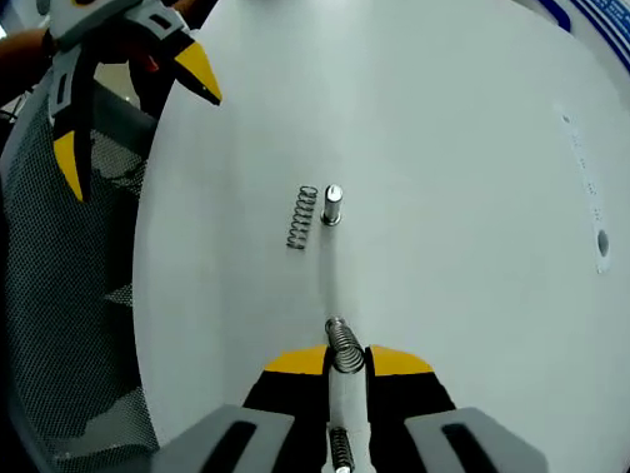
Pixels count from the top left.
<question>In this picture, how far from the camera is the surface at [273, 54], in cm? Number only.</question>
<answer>26.1</answer>
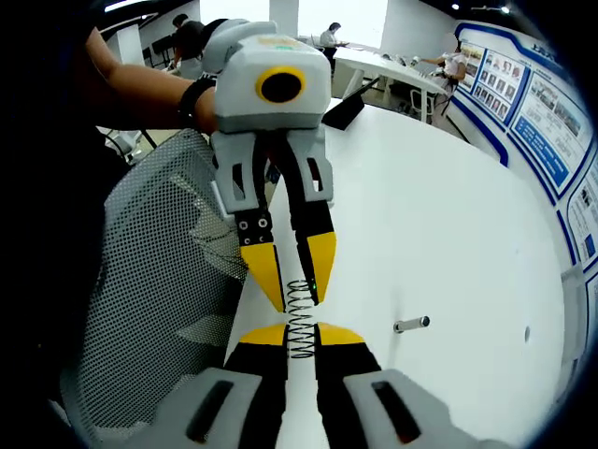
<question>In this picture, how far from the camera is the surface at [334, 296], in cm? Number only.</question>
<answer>22.3</answer>
